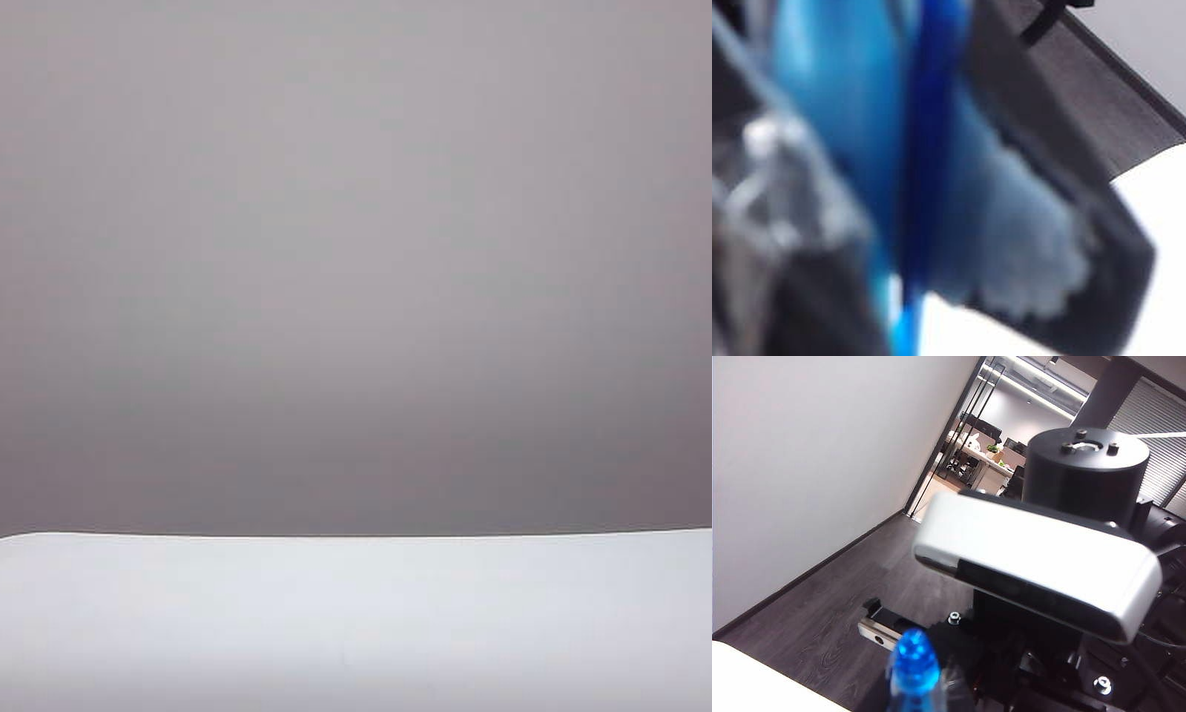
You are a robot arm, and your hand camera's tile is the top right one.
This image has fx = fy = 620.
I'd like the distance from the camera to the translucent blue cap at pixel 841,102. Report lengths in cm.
About 5.3 cm from the camera.
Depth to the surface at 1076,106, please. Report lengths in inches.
The surface at 1076,106 sits about 66.9 in away.
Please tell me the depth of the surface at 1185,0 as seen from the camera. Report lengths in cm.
The depth is 125.8 cm.
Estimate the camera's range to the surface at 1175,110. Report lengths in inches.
About 60.5 in.
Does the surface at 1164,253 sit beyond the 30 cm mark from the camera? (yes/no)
yes
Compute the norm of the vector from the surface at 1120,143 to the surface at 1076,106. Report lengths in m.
Close to 0.185 m.
